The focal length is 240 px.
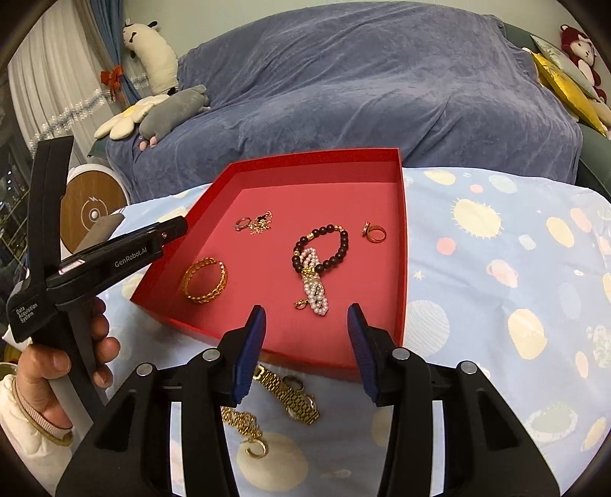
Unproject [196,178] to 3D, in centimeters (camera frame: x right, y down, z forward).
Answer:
(-45.3, -29.1, 87.5)

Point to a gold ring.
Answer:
[374, 231]

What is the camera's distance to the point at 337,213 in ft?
0.873

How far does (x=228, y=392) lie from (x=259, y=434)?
11.1 centimetres

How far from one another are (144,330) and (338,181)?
308 millimetres

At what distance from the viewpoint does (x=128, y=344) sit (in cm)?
20.1

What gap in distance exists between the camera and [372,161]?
266 mm

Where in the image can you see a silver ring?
[242, 224]

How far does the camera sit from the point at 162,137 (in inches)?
35.54

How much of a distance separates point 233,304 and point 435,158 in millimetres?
704

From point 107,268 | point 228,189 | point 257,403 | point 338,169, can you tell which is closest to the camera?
point 107,268

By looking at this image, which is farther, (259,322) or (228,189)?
(228,189)

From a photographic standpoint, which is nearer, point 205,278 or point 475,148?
point 205,278

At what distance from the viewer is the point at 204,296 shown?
0.220 meters

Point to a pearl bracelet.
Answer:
(315, 287)

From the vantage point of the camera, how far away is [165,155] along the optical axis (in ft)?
2.783

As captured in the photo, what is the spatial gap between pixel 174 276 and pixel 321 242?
172 mm

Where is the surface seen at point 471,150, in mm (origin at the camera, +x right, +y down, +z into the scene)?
(519, -307, 558)

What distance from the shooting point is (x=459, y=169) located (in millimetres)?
281

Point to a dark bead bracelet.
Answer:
(324, 247)

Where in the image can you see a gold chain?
(262, 223)

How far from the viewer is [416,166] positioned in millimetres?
650

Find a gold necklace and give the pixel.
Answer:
(244, 428)
